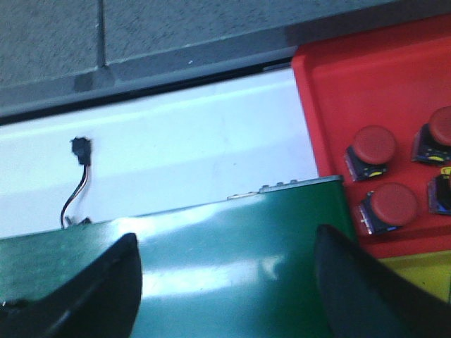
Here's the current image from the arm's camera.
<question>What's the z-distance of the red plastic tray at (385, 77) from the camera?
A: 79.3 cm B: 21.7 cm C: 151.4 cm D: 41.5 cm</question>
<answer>D</answer>
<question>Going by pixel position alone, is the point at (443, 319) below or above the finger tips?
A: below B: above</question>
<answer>A</answer>
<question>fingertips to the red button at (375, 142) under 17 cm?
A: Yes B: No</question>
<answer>B</answer>
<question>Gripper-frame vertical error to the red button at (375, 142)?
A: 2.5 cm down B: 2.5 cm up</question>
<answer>A</answer>
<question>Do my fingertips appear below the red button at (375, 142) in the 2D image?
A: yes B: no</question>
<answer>A</answer>
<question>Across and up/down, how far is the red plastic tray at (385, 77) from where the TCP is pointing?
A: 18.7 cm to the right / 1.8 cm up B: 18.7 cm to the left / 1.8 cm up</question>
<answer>A</answer>
